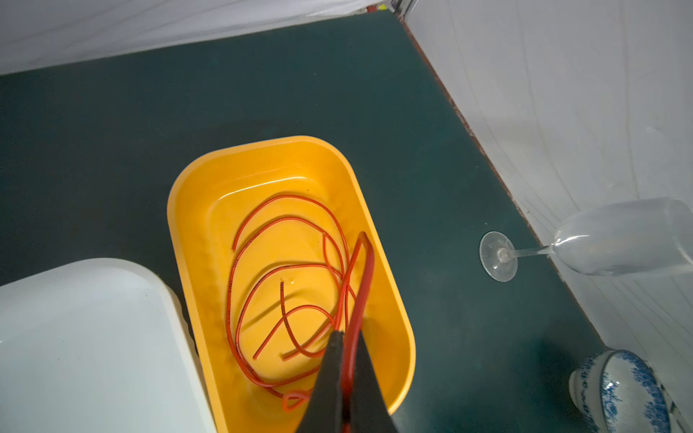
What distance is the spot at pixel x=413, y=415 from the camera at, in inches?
Depth: 10.4in.

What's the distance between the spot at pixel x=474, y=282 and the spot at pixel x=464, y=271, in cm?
I'd say 2.0cm.

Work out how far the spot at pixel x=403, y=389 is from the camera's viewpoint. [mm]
Estimated at 205mm.

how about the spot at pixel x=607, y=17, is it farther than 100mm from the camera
Yes

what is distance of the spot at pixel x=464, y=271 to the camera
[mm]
Roughly 333mm from the viewpoint.

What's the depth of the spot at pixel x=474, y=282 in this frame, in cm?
33.3cm, roughly.

